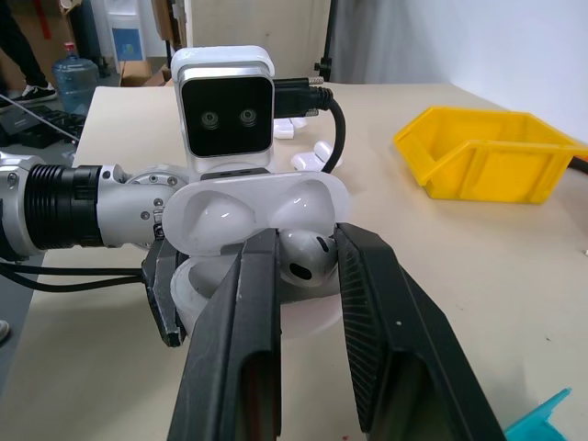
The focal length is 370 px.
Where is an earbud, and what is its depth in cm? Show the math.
Location: (307, 253)
Edge pixels: (308, 231), (308, 287)
Size in the image = 287 - 231 = 56 px
Real size ≈ 1.6 cm
Distance = focal length * real size / size in the image = 370 * 1.6 / 56 = 10.6 cm
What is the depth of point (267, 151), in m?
0.20
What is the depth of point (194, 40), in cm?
103.6
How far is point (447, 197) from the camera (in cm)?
43.3
